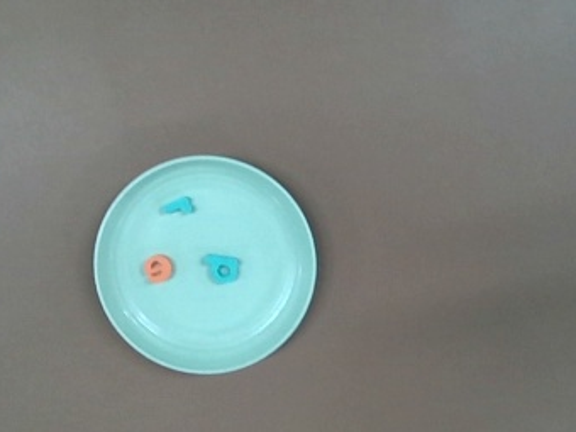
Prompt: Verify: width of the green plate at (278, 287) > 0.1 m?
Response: Yes.

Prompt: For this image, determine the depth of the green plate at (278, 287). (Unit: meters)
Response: 0.613 m.

